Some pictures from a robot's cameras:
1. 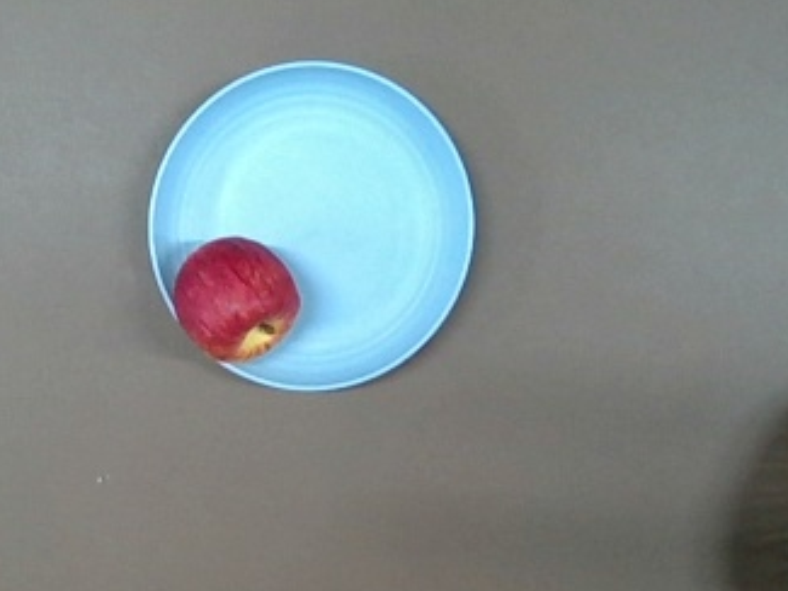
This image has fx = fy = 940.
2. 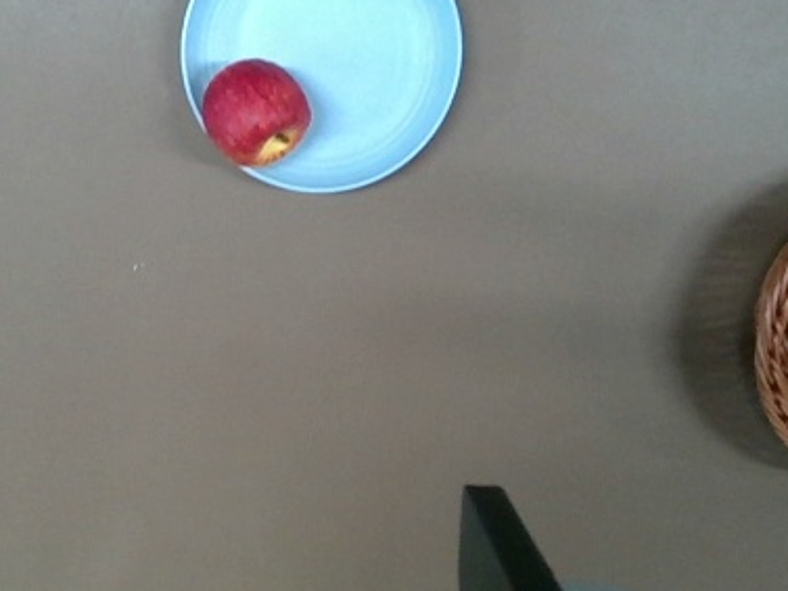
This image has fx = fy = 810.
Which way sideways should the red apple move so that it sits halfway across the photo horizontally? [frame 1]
Right.
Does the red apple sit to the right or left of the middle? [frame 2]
Left.
